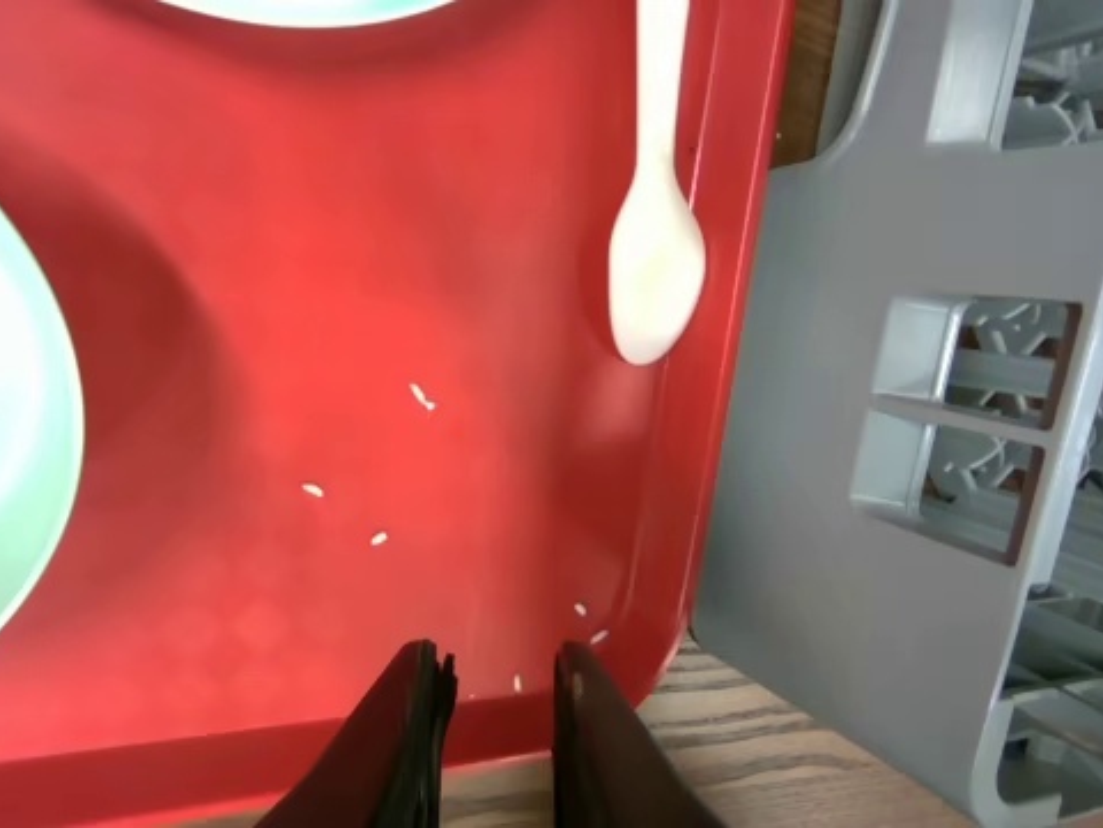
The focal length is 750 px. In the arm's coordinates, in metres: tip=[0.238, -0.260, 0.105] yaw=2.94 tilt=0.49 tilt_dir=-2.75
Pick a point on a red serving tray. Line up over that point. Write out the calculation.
Red serving tray: at (309, 205)
Where the gripper would land: (324, 467)
Offset right in the picture ≈ -0.002 m
Offset up in the picture ≈ 0.066 m
Picture right, in the arm's axes = (cos(yaw), sin(yaw)) = (cos(2.94), sin(2.94)) = (-0.980, 0.200)
Picture up, in the arm's axes = (-sin(yaw), cos(yaw)) = (-0.200, -0.980)
Move = offset right × picture right + offset up × picture up = -0.002 × (-0.980, 0.200) + 0.066 × (-0.200, -0.980) = (-0.011, -0.065) m
Target = tip + move = (0.238, -0.260) + (-0.011, -0.065) = (0.227, -0.325) m
Distance to move = √((-0.011)² + (-0.065)²) = 0.066 m
Lined up to begin with (within 0.02 m)? 0.066 ≥ 0.02, so no
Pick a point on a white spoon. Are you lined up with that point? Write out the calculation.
White spoon: at (656, 249)
Where the gripper would land: (324, 467)
Offset right in the picture ≈ 0.094 m
Offset up in the picture ≈ 0.058 m
Picture right, in the arm's axes = (cos(yaw), sin(yaw)) = (cos(2.94), sin(2.94)) = (-0.980, 0.200)
Picture up, in the arm's axes = (-sin(yaw), cos(yaw)) = (-0.200, -0.980)
Move = offset right × picture right + offset up × picture up = 0.094 × (-0.980, 0.200) + 0.058 × (-0.200, -0.980) = (-0.104, -0.038) m
Target = tip + move = (0.238, -0.260) + (-0.104, -0.038) = (0.134, -0.298) m
Distance to move = √((-0.104)² + (-0.038)²) = 0.111 m
Lined up (within 0.02 m)? 0.111 ≥ 0.02, so no
